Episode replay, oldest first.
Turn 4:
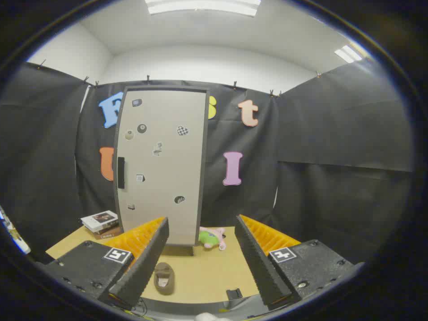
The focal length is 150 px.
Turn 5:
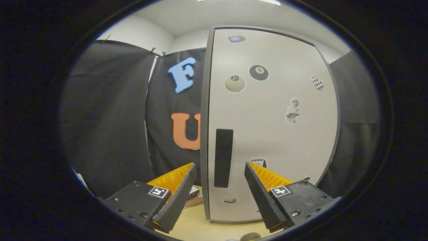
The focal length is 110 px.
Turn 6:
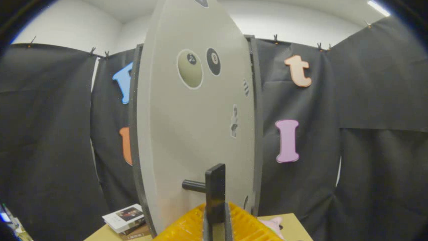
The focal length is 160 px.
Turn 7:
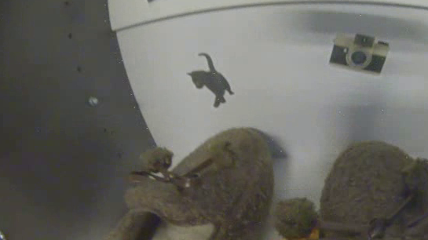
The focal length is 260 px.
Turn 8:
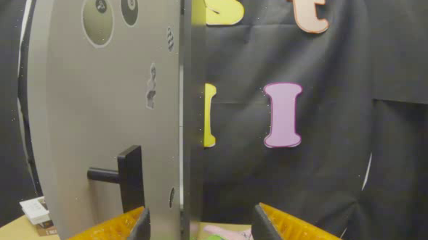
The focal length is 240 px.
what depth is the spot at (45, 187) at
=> Roughly 11.8 cm from the viewpoint.
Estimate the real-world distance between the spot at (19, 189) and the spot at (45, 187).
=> ~130.8 cm
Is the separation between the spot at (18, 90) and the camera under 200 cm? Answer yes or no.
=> Yes
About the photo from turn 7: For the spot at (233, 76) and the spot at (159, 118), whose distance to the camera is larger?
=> The spot at (159, 118) is more distant.
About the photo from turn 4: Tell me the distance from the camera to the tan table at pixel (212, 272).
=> That's 46.4 cm.
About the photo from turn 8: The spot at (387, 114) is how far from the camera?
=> About 75.9 cm.
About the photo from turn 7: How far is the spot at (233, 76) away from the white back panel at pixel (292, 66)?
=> Roughly 4.9 cm in a straight line.
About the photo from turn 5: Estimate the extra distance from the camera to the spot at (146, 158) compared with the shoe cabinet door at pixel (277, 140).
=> Around 68.3 cm, I think.
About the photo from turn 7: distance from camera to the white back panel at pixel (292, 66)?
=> Looks like 19.0 cm.
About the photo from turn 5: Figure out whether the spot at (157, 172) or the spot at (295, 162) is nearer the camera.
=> The spot at (295, 162).
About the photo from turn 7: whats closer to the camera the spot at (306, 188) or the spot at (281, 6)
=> The spot at (281, 6) is the nearer one.
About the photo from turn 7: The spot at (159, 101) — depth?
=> The camera is 25.1 cm from the spot at (159, 101).
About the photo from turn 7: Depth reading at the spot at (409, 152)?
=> It's 19.8 cm away.
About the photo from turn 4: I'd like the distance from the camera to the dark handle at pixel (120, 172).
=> I'd say 52.4 cm.
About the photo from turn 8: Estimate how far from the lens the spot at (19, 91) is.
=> Roughly 95.7 cm from the viewpoint.
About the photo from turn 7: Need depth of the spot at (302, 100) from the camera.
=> Around 20.3 cm.
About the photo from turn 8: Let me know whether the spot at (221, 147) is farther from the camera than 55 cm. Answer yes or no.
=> Yes
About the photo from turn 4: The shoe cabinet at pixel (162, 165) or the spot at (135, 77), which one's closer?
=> Pretty sure it's the shoe cabinet at pixel (162, 165).
